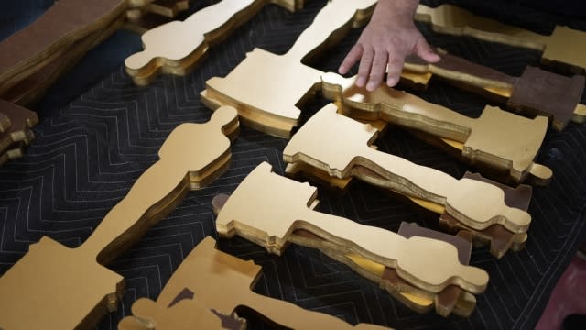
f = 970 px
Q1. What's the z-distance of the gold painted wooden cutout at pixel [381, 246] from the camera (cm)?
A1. Maybe 162.3 cm.

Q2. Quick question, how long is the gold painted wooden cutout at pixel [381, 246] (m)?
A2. Maybe 0.460 m.

